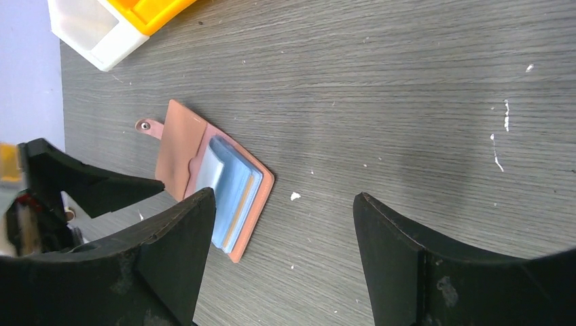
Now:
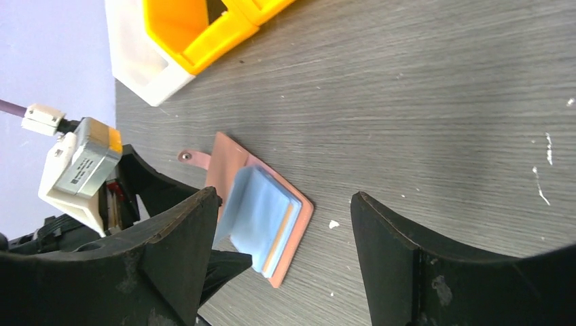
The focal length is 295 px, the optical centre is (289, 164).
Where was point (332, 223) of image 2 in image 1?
[293, 195]
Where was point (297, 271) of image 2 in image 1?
[257, 245]
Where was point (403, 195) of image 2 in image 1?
[365, 164]
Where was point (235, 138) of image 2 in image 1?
[193, 108]
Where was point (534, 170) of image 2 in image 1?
[491, 137]
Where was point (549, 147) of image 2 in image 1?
[506, 114]
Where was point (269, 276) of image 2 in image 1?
[229, 251]
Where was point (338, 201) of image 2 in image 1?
[300, 172]
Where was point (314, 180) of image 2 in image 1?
[275, 150]
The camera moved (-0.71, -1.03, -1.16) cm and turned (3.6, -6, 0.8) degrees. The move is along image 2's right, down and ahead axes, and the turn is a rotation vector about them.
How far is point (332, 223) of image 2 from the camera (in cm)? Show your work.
Same point in image 1: (293, 195)
Lens distortion: small
Corrected for the turn = (293, 195) rotated by (-3.6, 6, -0.8) degrees = (325, 214)
Parallax in y = 214 − 223 = -9 px, too small to triangulate
Depth ≈ 25.4 cm
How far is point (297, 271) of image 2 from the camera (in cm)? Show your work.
Same point in image 1: (257, 245)
Lens distortion: small
Corrected for the turn = (257, 245) rotated by (-3.6, 6, -0.8) degrees = (289, 265)
Parallax in x = 289 − 297 = -8 px, too small to triangulate
Depth ≈ 28.5 cm
